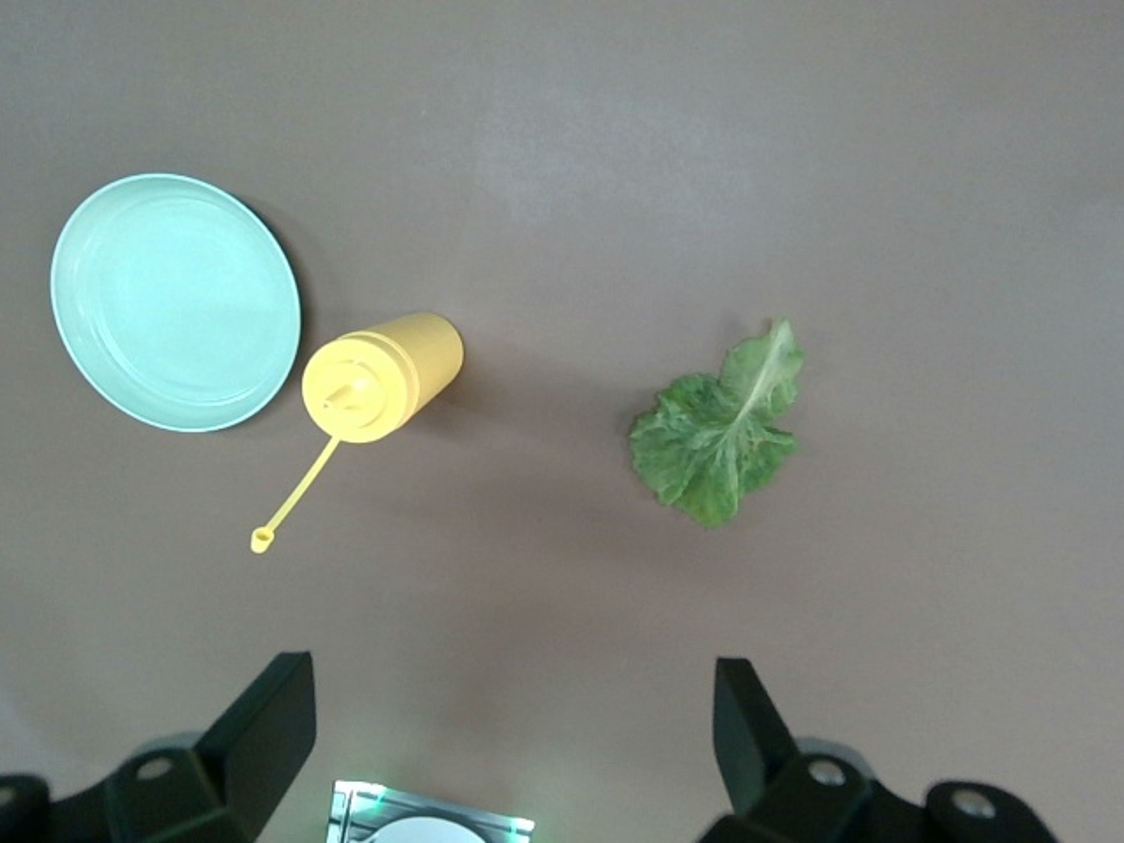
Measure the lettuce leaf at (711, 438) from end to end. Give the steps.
Physical size ≈ 16.0 cm
Edge pixels: (656, 494), (800, 350)
Size in pixels = √((800 − 656)² + (494 − 350)²) = 204 px
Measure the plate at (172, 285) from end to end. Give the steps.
Physical size ≈ 19.8 cm
Edge pixels: (175, 176), (175, 429)
Size in pixels = 429 − 176 = 253 px
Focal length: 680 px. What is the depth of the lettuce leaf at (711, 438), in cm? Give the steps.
Depth = focal length × physical size / size in pixels = 680 × 16.0 / 204 = 53.3 cm
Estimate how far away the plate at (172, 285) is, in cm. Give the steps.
Depth = focal length × physical size / size in pixels = 680 × 19.8 / 253 = 53.2 cm
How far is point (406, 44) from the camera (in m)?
0.49
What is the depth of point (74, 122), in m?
0.52
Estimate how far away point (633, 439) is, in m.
0.55
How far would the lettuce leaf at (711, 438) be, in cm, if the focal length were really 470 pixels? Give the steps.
Depth = focal length × physical size / size in pixels = 470 × 16.0 / 204 = 36.9 cm
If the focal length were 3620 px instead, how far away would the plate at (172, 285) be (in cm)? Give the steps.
Depth = focal length × physical size / size in pixels = 3620 × 19.8 / 253 = 283.3 cm
